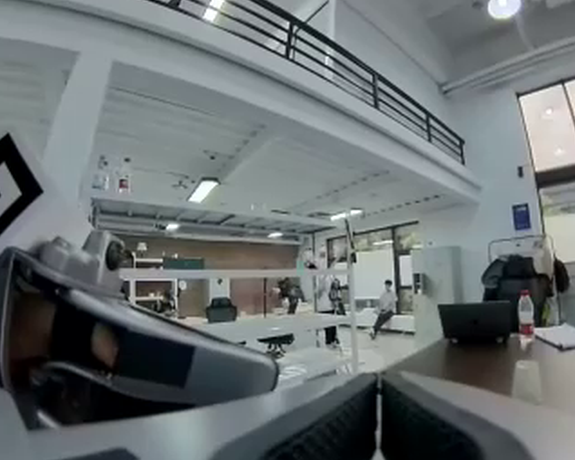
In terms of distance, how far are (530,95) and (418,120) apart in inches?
99.78

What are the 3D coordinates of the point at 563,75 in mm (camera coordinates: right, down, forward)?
(4495, -2893, 2744)

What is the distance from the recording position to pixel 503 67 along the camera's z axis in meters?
3.35

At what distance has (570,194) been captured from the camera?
277.9 cm

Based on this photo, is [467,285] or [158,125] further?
[467,285]

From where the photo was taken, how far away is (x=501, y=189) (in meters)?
3.60

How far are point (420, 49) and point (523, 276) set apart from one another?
4.33 metres

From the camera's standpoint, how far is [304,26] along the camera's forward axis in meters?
2.55

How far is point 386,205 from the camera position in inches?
209.34

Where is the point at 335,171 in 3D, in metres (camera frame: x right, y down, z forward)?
(0.654, -0.844, 3.824)

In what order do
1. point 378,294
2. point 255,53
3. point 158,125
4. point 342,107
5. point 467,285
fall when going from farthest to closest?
point 378,294 → point 467,285 → point 158,125 → point 342,107 → point 255,53

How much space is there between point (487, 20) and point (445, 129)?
2.32 meters

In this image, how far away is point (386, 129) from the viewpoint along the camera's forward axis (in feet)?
8.67

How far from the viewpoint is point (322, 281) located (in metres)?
5.03

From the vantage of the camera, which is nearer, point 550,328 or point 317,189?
point 550,328

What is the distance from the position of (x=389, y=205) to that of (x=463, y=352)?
15.665 feet

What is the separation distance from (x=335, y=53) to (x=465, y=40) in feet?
10.66

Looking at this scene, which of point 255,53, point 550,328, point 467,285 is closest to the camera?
point 550,328

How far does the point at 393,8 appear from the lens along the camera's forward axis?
3618 mm

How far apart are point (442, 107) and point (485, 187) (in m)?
1.73

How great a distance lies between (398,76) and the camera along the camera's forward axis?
144.00 inches

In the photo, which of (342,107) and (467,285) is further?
(467,285)

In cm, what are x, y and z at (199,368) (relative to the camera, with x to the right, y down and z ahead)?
(-4.0, 5.8, 11.5)
